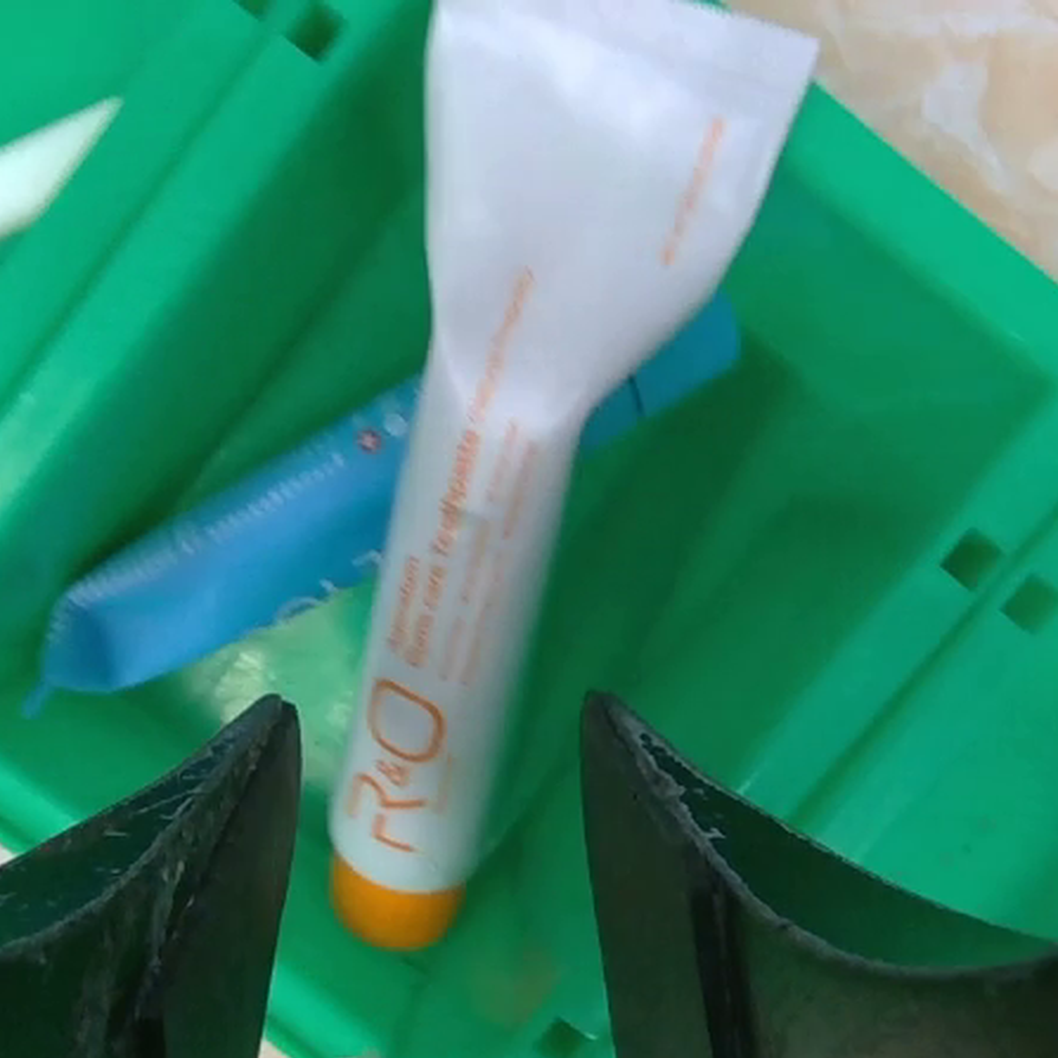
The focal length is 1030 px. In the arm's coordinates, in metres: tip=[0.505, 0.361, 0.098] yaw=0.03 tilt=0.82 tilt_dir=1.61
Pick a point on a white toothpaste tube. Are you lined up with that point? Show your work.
White toothpaste tube: pixel (609, 105)
Where the gripper would land, going straight down: (443, 695)
Error right in the picture ≈ 0.022 m
Error up in the picture ≈ 0.079 m
Picture right, in the arm's axes = (cos(yaw), sin(yaw)) = (cos(0.03), sin(0.03)) = (1.000, 0.030)
Picture up, in the arm's axes = (-sin(yaw), cos(yaw)) = (-0.030, 1.000)
Move = error right × picture right + error up × picture up = 0.022 × (1.000, 0.030) + 0.079 × (-0.030, 1.000) = (0.020, 0.080) m
Goal = tip + move = (0.505, 0.361) + (0.020, 0.080) = (0.525, 0.441) m
Length of the move = √(0.020² + 0.080²) = 0.082 m
Lined up (within 0.02 m)? 0.082 ≥ 0.02, so no
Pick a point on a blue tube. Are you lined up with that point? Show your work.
Blue tube: pixel (275, 543)
Where the gripper would land, going straight down: (443, 695)
Error right in the picture ≈ -0.030 m
Error up in the picture ≈ 0.024 m
Picture right, in the arm's axes = (cos(yaw), sin(yaw)) = (cos(0.03), sin(0.03)) = (1.000, 0.030)
Picture up, in the arm's axes = (-sin(yaw), cos(yaw)) = (-0.030, 1.000)
Move = error right × picture right + error up × picture up = -0.030 × (1.000, 0.030) + 0.024 × (-0.030, 1.000) = (-0.031, 0.023) m
Goal = tip + move = (0.505, 0.361) + (-0.031, 0.023) = (0.474, 0.384) m
Length of the move = √((-0.031)² + 0.023²) = 0.039 m
Lined up (within 0.02 m)? 0.039 ≥ 0.02, so no
